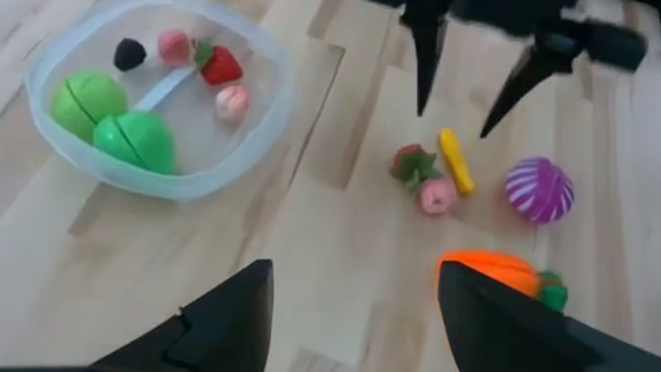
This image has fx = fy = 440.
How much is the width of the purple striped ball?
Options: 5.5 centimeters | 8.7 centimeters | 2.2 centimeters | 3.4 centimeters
5.5 centimeters
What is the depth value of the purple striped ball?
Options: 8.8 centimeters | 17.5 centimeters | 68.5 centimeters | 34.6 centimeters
34.6 centimeters
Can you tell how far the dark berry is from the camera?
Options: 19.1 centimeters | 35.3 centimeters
35.3 centimeters
